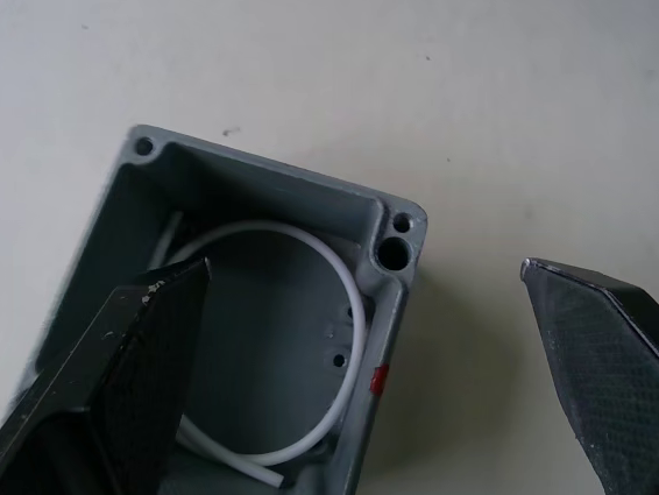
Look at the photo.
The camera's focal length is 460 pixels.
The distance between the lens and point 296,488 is 11cm.
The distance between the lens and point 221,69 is 16cm.
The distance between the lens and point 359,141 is 16cm.
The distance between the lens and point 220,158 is 10cm.
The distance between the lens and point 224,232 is 13cm.
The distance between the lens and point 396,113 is 16cm.
